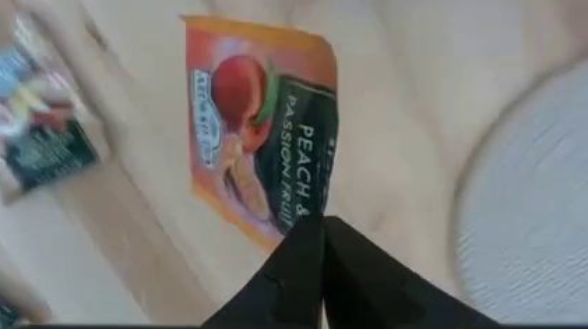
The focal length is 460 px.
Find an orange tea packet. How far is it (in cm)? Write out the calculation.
Pixel: (261, 67)
Edge pixels: (260, 25), (266, 246)
Apparent span = √((266 − 260)² + (246 − 25)²) = 221 px
Actual span ≈ 6.5 cm
Distance = focal length × actual span / apparent span = 460 × 6.5 / 221 = 13.5 cm
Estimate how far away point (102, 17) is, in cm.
21.3
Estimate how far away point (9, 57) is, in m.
0.21
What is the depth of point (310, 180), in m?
0.12
